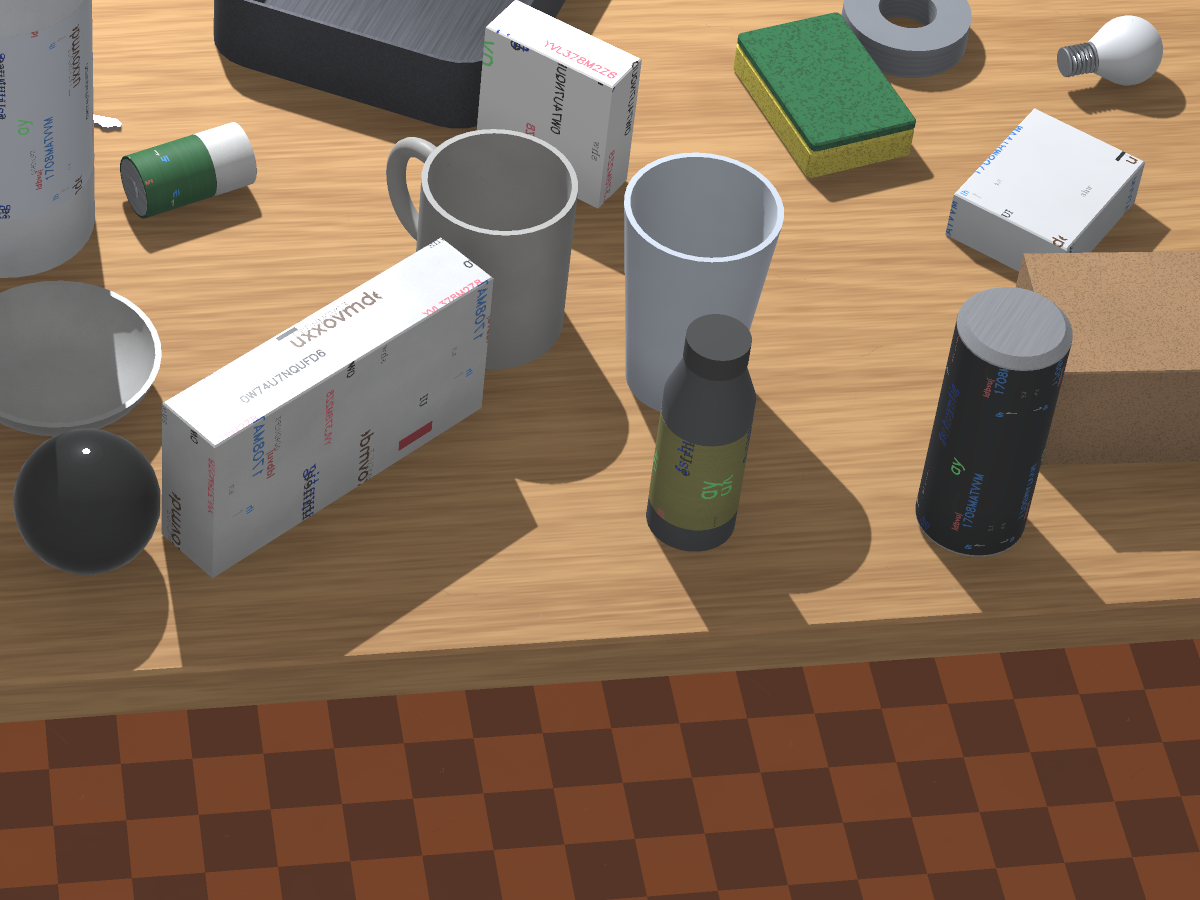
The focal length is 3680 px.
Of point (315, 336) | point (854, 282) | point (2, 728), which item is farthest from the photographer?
point (2, 728)

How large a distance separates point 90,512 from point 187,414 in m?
0.062

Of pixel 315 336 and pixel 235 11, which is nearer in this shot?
pixel 315 336

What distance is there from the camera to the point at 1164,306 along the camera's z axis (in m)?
1.783

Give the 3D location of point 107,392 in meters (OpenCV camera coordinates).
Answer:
(-0.236, -0.028, 1.764)

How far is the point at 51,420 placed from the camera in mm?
1748

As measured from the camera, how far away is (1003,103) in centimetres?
197.7

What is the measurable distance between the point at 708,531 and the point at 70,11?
385 millimetres

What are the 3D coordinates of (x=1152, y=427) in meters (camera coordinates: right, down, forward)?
(0.267, -0.011, 1.780)

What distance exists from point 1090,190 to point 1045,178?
2.4cm

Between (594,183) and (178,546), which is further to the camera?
(594,183)

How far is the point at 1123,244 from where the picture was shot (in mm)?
1907

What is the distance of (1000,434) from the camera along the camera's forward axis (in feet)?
5.512

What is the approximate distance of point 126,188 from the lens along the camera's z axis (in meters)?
1.857

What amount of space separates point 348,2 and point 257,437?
406 millimetres

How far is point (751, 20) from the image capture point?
2.006m

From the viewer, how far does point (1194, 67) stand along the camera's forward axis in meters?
2.012
